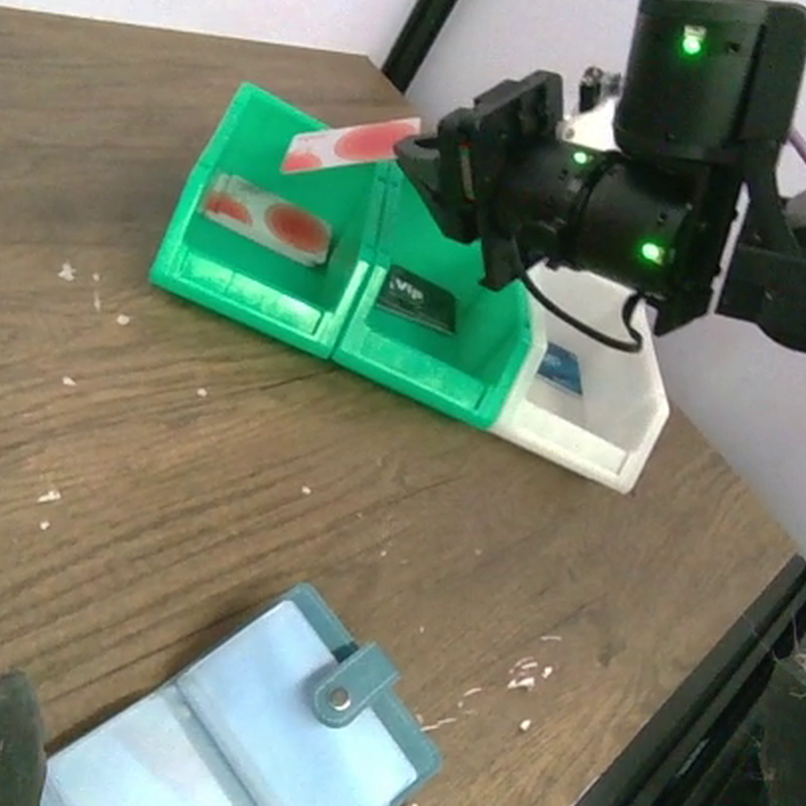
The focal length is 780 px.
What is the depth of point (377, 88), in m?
0.861
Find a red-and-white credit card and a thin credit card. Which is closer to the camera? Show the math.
Red-and-white credit card: at (371, 142), depth: about 48.8 cm
Thin credit card: at (410, 295), depth: about 62.9 cm
Comparison: 48.8 < 62.9
Closer: red-and-white credit card
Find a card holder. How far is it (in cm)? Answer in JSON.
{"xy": [223, 789], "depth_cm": 32.0}
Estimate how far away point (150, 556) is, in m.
0.384
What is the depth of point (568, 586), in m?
0.520
